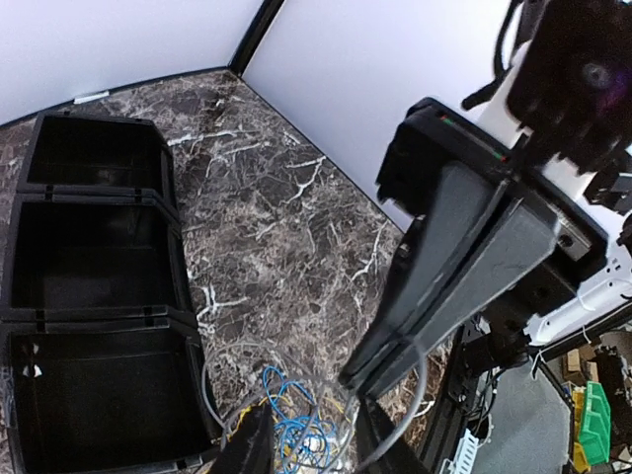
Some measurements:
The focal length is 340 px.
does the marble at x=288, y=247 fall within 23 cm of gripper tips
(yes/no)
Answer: no
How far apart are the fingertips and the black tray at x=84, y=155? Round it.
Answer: around 41 cm
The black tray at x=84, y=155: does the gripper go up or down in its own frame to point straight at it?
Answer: up
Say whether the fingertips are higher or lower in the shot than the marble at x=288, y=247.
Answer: lower
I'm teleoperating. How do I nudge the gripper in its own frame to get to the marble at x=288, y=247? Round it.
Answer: left: 3 cm / down: 12 cm / forward: 36 cm
